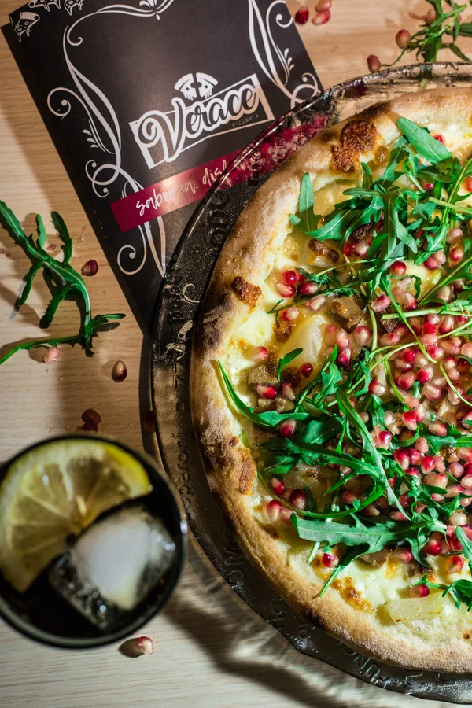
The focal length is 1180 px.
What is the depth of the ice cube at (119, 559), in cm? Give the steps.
Edge pixels: (71, 606), (159, 519)
Physical size: about 5.4 cm
Size in pixels = sqrt((159 - 71)^2 + (606 - 519)^2) = 124 px
Distance from the camera = focal length * physical size / size in pixels = 1180 * 5.4 / 124 = 51.4 cm
